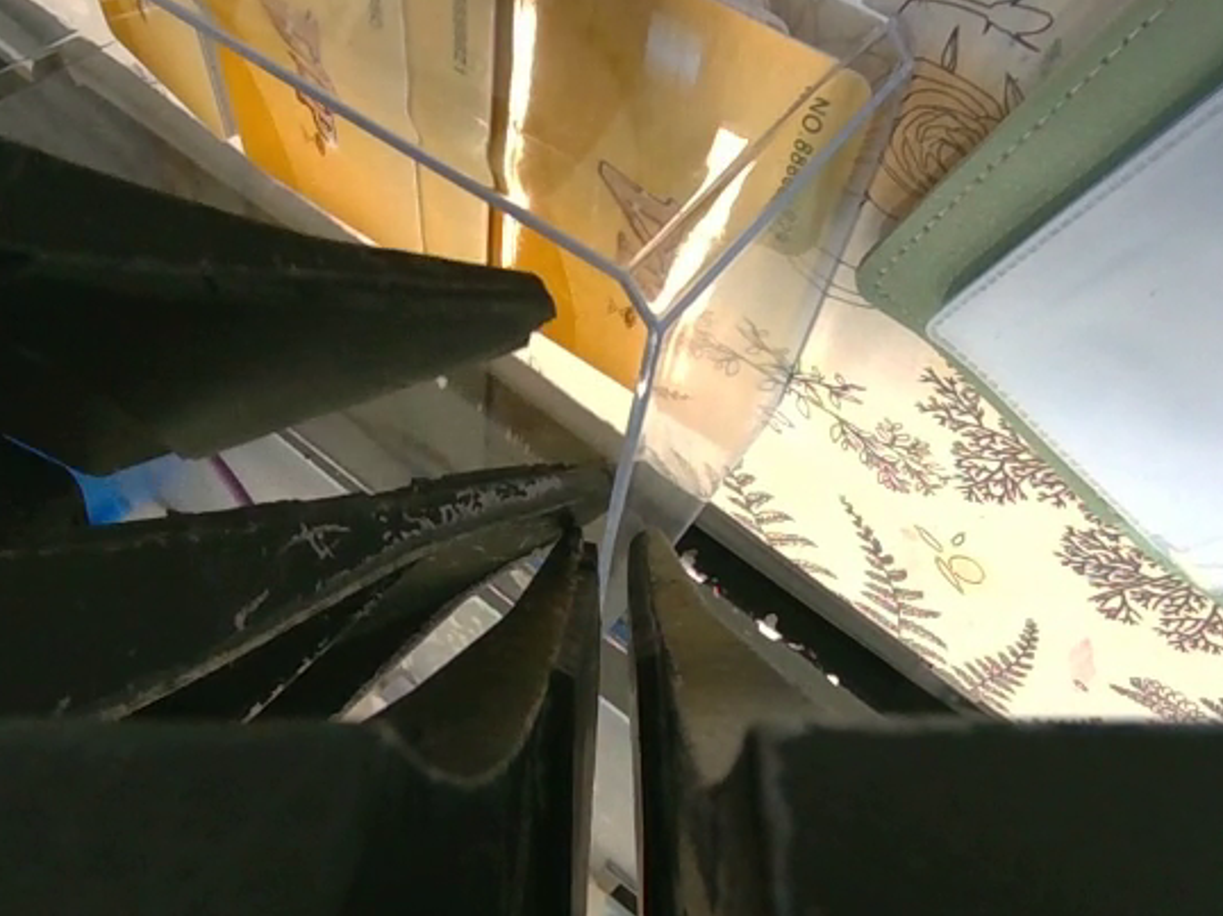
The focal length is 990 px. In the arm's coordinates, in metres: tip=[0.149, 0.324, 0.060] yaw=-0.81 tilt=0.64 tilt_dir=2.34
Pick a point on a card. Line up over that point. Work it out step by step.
Card: pixel (655, 80)
Spot straight below the gripper: (792, 344)
Offset right in the image ≈ -0.023 m
Offset up in the image ≈ 0.048 m
Image right, in the arm's axes = (cos(yaw), sin(yaw)) = (cos(-0.81), sin(-0.81)) = (0.689, -0.724)
Image up, in the arm's axes = (-sin(yaw), cos(yaw)) = (0.724, 0.689)
Move = offset right × image right + offset up × image up = -0.023 × (0.689, -0.724) + 0.048 × (0.724, 0.689) = (0.019, 0.050) m
Goal = tip + move = (0.149, 0.324) + (0.019, 0.050) = (0.168, 0.374) m
Length of the move = √(0.019² + 0.050²) = 0.053 m
Lined up before the move (within 0.02 m)? 0.053 ≥ 0.02, so no
